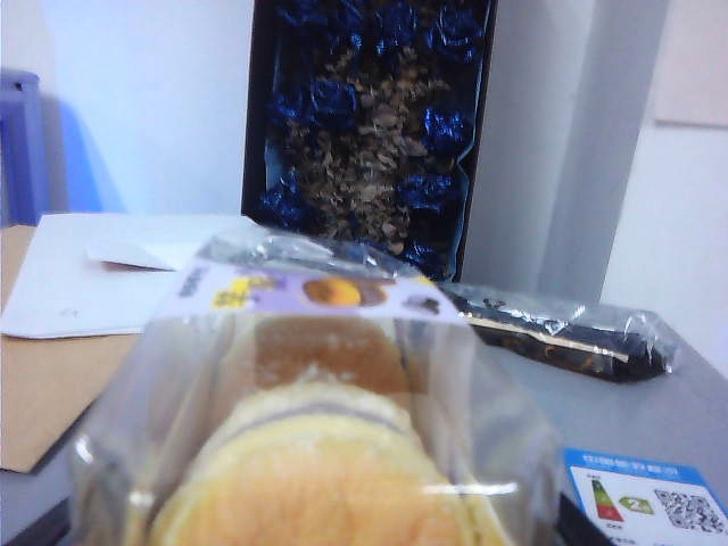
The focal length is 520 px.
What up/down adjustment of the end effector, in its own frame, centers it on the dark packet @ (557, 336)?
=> It's 0.067 meters down.
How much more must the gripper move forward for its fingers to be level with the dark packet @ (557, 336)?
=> It's 0.126 meters.
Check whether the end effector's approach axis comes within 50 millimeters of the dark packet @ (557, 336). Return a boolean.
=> False
